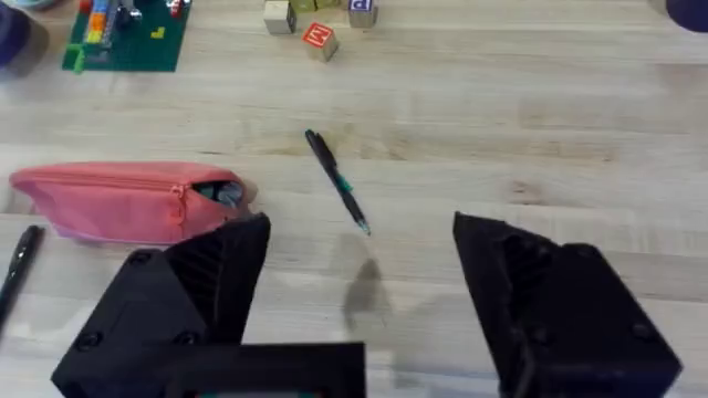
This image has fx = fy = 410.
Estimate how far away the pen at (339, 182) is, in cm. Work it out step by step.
Physical size ≈ 14.2 cm
Edge pixels: (308, 129), (370, 233)
Size in pixels = √((370 − 308)² + (233 − 129)²) = 121 px
Distance = focal length × physical size ÷ size in pixels = 410 × 14.2 ÷ 121 = 48.1 cm
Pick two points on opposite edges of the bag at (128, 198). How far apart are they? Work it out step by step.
Physical size ≈ 8.4 cm
Edge pixels: (128, 163), (128, 241)
Size in pixels = 241 − 163 = 78 px
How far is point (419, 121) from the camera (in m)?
0.480
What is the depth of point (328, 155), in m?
0.470
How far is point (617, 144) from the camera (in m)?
0.450
